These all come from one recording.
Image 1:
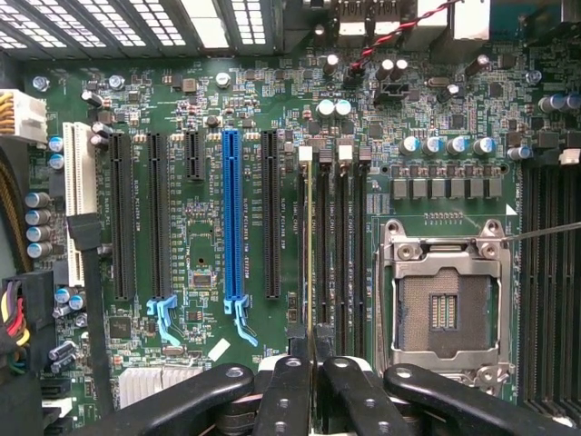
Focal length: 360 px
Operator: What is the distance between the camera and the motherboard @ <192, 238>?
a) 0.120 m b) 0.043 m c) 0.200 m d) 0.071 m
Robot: c) 0.200 m
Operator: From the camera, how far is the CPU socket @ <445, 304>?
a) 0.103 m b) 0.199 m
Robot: b) 0.199 m
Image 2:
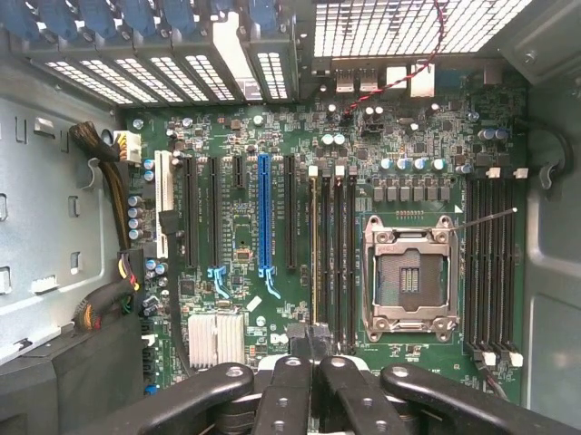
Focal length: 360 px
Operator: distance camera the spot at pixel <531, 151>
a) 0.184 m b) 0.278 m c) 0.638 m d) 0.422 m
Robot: b) 0.278 m
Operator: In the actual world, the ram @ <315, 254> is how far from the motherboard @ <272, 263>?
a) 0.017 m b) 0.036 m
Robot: b) 0.036 m
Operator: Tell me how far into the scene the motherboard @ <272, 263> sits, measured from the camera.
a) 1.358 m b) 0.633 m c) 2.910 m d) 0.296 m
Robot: d) 0.296 m
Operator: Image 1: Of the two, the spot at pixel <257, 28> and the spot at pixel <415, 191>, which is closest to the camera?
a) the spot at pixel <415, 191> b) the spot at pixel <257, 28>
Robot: b) the spot at pixel <257, 28>
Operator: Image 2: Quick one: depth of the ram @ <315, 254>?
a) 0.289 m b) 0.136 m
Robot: a) 0.289 m
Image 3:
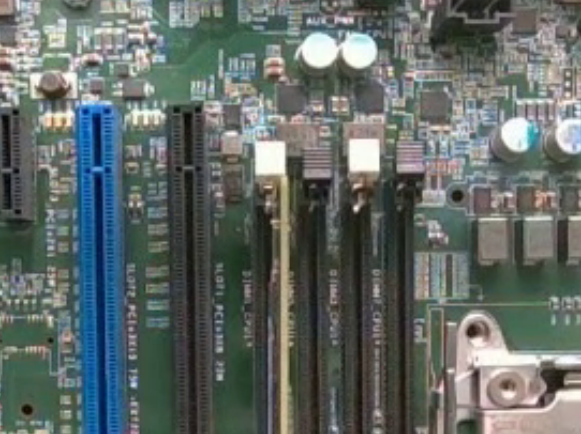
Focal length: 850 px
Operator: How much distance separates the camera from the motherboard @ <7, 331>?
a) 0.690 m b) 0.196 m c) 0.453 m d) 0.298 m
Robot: b) 0.196 m
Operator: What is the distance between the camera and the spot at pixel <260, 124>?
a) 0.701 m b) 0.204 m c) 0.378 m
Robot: b) 0.204 m
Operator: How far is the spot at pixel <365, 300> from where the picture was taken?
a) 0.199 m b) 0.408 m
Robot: a) 0.199 m
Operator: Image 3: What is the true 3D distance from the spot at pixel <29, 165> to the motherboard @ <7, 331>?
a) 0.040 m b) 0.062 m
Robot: a) 0.040 m
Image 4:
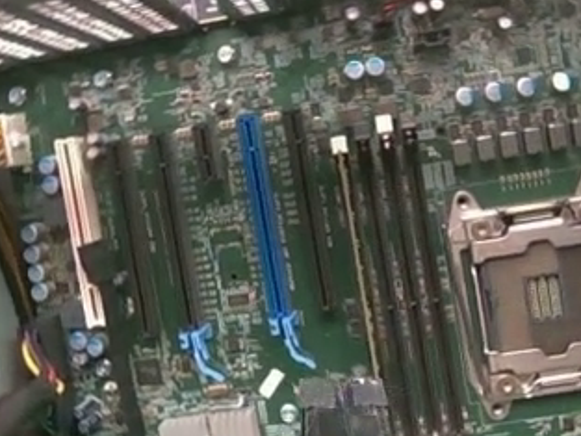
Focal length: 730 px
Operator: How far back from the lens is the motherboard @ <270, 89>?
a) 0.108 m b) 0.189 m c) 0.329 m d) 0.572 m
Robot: c) 0.329 m
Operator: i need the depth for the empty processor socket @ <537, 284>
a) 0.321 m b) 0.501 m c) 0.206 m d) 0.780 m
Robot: a) 0.321 m
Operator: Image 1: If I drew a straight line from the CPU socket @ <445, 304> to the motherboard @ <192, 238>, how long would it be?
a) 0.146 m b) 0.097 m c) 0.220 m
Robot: a) 0.146 m
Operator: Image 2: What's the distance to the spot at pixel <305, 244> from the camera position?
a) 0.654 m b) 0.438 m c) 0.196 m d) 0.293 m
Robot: d) 0.293 m
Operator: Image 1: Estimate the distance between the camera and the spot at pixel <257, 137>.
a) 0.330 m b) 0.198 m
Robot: b) 0.198 m
